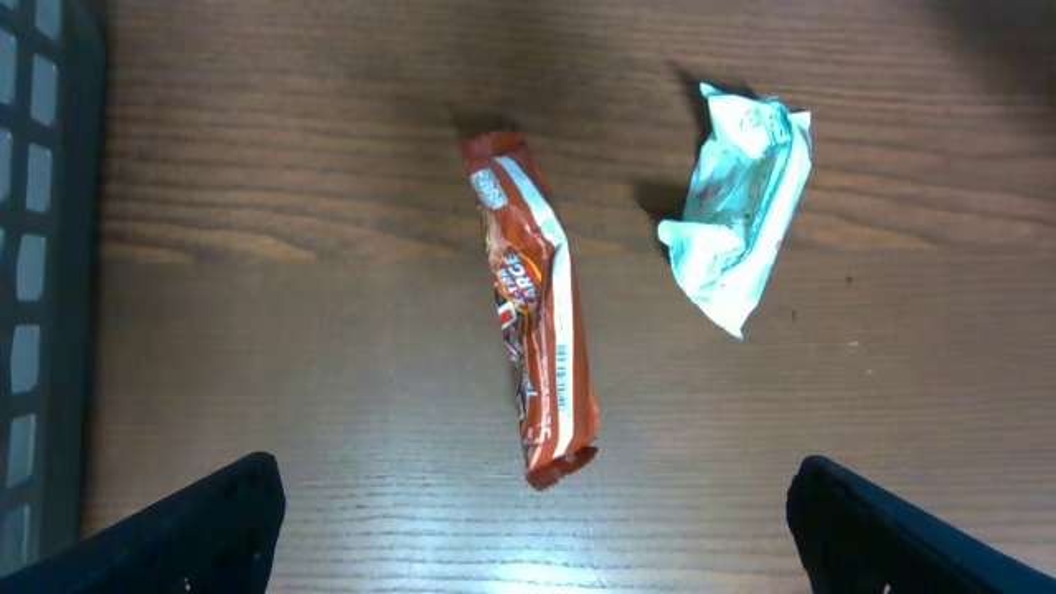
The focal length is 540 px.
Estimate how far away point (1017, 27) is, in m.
0.316
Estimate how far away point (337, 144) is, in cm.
27.7
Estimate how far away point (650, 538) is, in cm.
28.5
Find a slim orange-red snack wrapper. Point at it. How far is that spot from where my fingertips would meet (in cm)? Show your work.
Where the fingertips would meet: pixel (528, 488), depth ≈ 9.5 cm
Slim orange-red snack wrapper: pixel (530, 258), depth ≈ 25.8 cm
Ahead = object depth - fingertip depth = 25.8 - 9.5 = 16.3 cm
Right of the fingertips ≈ -0.1 cm
Down from the fingertips ≈ -5.3 cm
Total distance = √(ahead² + right² + down²) = √(16.3² + (-0.1)² + (-5.3)²) = 17.1 cm
